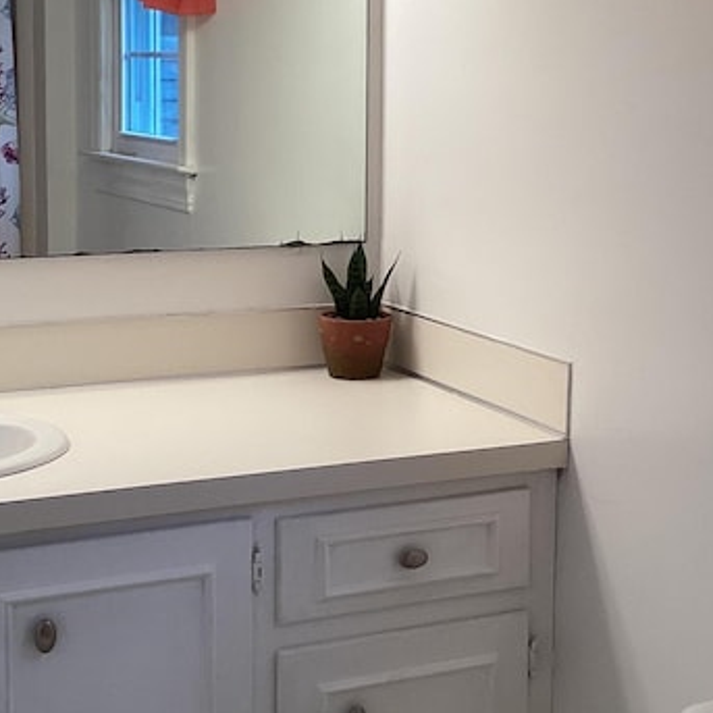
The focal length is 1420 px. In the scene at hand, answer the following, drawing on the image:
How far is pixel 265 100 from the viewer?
2.23 m

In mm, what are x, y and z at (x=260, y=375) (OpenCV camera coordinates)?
(-151, 29, 2254)

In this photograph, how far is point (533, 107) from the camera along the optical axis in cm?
187

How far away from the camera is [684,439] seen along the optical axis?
5.34 ft

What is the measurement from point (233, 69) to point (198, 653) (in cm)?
93

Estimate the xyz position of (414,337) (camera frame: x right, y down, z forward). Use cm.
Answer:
(9, -3, 224)

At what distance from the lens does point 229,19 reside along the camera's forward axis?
7.15 ft

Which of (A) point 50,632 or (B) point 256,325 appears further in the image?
(B) point 256,325

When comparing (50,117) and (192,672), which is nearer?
(192,672)

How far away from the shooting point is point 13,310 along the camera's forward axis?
2.12 m

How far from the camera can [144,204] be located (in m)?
2.16

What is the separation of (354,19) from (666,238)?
828 millimetres

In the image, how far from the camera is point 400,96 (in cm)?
224

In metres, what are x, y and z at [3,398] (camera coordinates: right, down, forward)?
(-0.52, 0.06, 2.08)

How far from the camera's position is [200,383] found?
86.2 inches

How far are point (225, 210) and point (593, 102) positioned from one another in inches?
27.3

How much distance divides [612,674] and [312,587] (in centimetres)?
39

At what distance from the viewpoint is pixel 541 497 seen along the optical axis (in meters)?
1.88

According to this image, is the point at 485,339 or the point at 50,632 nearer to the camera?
the point at 50,632

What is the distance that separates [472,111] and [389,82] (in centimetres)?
29

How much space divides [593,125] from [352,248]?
0.66 metres
